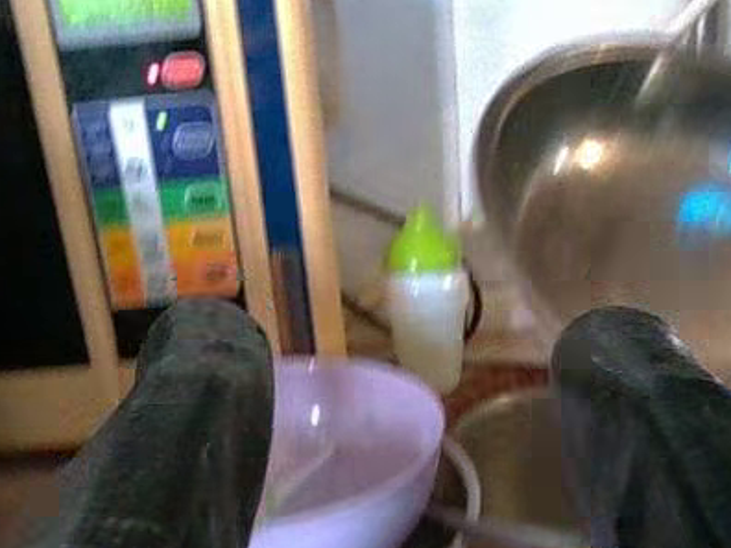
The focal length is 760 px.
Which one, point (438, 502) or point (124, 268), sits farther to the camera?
point (124, 268)

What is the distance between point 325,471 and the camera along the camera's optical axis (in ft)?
1.041

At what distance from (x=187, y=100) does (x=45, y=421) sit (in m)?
0.189

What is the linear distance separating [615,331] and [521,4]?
0.475m

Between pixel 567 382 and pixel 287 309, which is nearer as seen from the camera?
pixel 567 382

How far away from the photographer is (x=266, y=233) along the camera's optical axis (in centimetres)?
38.1

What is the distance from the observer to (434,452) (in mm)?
286

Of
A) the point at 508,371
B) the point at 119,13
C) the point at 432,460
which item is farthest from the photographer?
the point at 508,371

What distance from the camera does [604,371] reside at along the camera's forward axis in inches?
3.45

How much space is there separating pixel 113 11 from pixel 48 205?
99 mm

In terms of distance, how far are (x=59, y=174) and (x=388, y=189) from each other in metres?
0.245

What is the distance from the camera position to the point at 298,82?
365 millimetres

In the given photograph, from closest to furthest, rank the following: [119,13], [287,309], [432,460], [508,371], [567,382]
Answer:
[567,382]
[432,460]
[119,13]
[287,309]
[508,371]

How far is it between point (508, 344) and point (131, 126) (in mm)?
313

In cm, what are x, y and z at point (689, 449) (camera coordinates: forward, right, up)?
(6.9, 3.0, -1.6)

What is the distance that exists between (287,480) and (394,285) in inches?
7.03

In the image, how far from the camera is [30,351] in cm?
38.7

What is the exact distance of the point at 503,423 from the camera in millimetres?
474

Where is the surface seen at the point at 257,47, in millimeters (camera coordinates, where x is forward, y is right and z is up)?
(358, -52, 108)

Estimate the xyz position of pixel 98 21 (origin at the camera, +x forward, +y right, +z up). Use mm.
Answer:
(351, -125, 118)

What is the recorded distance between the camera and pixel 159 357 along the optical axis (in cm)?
8.6

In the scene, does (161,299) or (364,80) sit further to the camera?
(364,80)

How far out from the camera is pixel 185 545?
6.0cm
